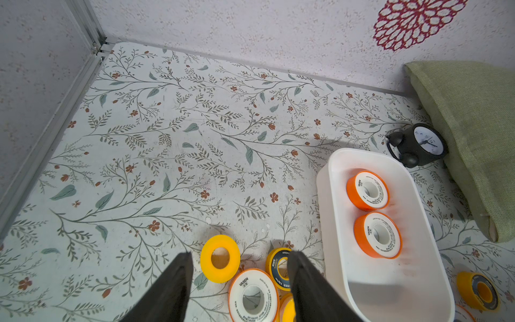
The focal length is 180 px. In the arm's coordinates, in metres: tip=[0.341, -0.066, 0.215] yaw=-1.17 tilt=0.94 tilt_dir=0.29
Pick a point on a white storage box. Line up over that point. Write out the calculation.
White storage box: at (397, 290)
Spot straight below the gripper: (224, 257)
Gap right in the image: about 0.284 m
Gap up in the image: about -0.045 m
Image right, in the arm's axes = (cos(yaw), sin(yaw)) = (cos(-1.17), sin(-1.17)) = (0.390, -0.921)
Image up, in the arm's axes = (-sin(yaw), cos(yaw)) = (0.921, 0.390)
Move = gap right * image right + gap up * image up = 0.284 * (0.390, -0.921) + (-0.045) * (0.921, 0.390) = (0.069, -0.279) m
Goal = tip + move = (0.341, -0.066) + (0.069, -0.279) = (0.410, -0.345) m
Length of the move = sqrt(0.069^2 + (-0.279)^2) = 0.287 m
Lined up to begin with (within 0.02 m)? 0.287 >= 0.02, so no
